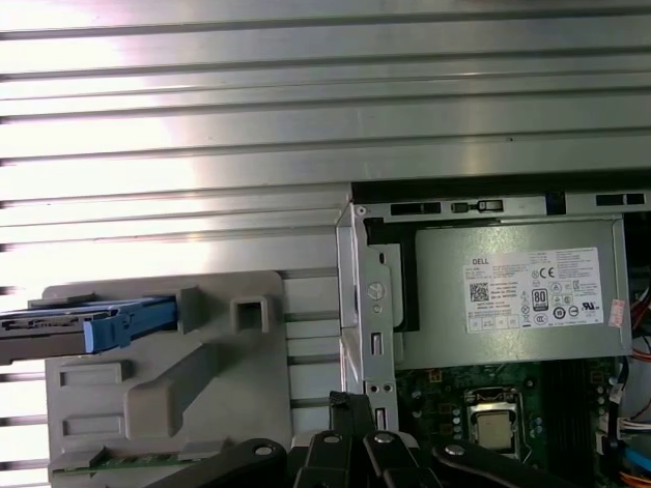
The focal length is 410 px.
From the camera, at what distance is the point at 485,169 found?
1.278 ft

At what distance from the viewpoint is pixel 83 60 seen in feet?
1.265

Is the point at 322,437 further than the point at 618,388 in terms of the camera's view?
No

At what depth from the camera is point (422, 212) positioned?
0.216 m

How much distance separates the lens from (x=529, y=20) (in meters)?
0.397

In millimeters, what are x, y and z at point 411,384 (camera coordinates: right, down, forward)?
(75, 124, 357)

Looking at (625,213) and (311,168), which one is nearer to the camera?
(625,213)

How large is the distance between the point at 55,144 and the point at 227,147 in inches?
6.37

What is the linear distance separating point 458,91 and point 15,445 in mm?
527

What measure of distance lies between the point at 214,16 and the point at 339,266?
26.7 cm

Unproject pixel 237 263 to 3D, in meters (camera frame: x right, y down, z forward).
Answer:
(-0.081, 0.018, 0.380)

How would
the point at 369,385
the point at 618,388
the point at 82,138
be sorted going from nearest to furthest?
the point at 369,385
the point at 618,388
the point at 82,138

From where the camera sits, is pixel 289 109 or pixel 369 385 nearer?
pixel 369 385

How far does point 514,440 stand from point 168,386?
0.298 meters

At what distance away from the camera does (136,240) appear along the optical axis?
0.380 m

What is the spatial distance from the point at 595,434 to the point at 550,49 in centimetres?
36.1

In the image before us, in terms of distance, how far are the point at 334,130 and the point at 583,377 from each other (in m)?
0.317

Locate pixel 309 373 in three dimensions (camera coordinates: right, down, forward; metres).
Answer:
(-0.015, 0.119, 0.376)

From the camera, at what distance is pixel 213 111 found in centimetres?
38.7

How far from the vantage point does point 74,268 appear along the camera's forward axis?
0.377m

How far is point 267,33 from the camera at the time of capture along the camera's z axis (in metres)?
0.391

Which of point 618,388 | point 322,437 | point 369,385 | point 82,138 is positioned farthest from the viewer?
point 82,138

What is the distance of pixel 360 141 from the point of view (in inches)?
15.28
